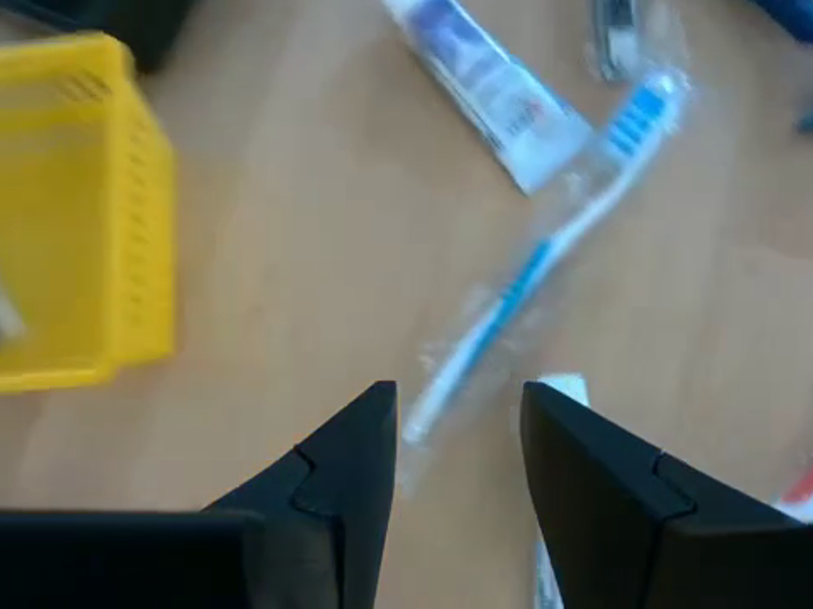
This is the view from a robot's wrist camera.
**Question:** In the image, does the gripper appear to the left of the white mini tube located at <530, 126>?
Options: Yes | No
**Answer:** Yes

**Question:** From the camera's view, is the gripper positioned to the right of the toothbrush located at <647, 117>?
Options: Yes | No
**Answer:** No

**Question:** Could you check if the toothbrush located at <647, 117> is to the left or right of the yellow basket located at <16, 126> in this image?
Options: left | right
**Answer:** right

